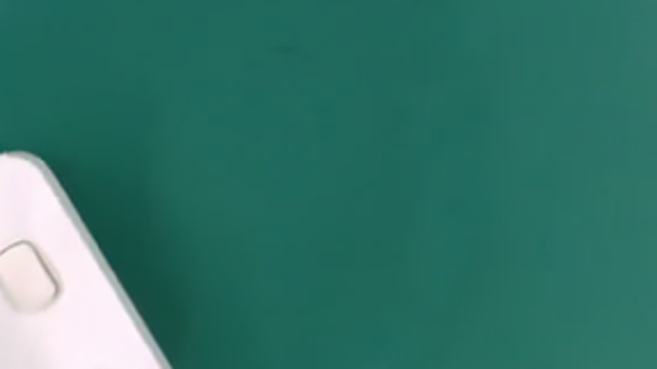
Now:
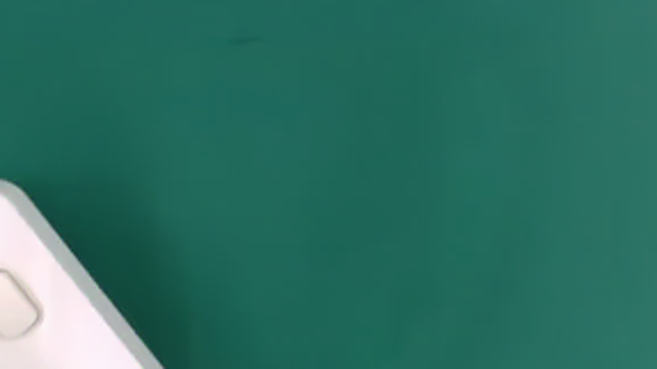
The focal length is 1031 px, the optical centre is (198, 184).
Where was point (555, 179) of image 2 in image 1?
[562, 210]
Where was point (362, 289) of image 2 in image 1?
[368, 298]
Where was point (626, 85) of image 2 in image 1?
[637, 127]
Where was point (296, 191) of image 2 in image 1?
[314, 195]
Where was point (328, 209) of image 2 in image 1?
[343, 216]
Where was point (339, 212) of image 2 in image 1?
[354, 220]
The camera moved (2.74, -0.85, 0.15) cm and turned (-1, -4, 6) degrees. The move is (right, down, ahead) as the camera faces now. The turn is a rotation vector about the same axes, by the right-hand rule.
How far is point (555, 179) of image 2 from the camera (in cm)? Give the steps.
In image 1: (562, 210)
Lens distortion: small
Without the rotation = (562, 210) rotated by (1, 4, -6) degrees = (645, 149)
Shift in x = 645 - 555 = 90 px
Pixels from centre = 645 - 198 = 447 px
Depth = (focal length * move right - pixels from centre * move ahead) / shift = (1031 * 2.74 - 447 * 0.15) / 90 = (2824.94 - 67.05) / 90 = 2757.89 / 90 = 30.6 cm
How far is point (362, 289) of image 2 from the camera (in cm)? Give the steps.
In image 1: (368, 298)
Lens distortion: small
Without the rotation = (368, 298) rotated by (1, 4, -6) degrees = (453, 259)
Shift in x = 453 - 362 = 91 px
Pixels from centre = 453 - 198 = 255 px
Depth = (focal length * move right - pixels from centre * move ahead) / shift = (1031 * 2.74 - 255 * 0.15) / 91 = (2824.94 - 38.25) / 91 = 2786.69 / 91 = 30.6 cm
